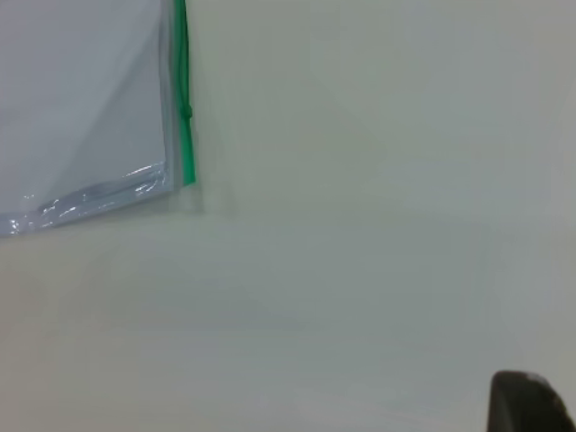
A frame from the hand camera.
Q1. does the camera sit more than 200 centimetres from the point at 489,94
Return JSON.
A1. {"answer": false}

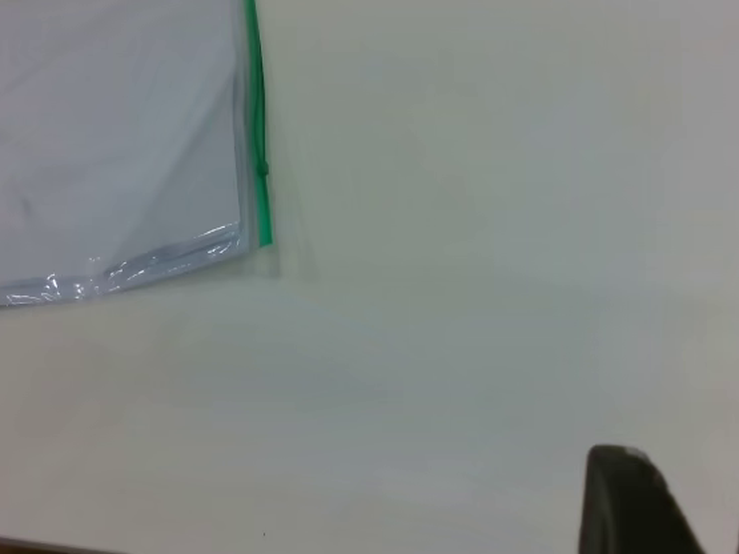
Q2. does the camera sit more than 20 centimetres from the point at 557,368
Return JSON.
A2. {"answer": true}

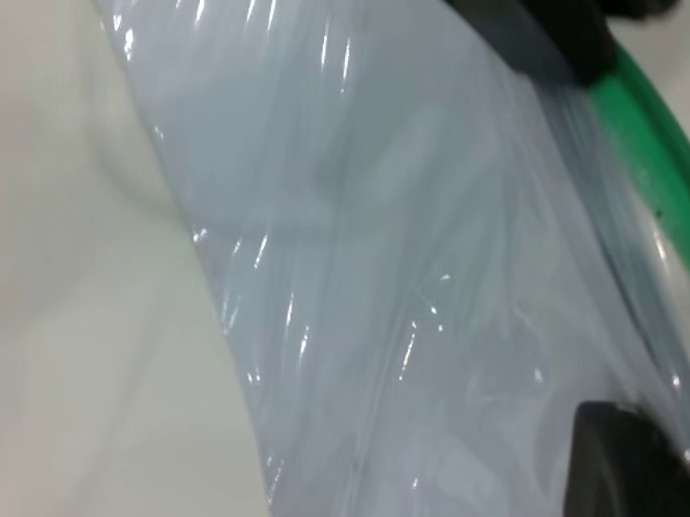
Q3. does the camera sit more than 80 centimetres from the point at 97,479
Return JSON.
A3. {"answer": false}

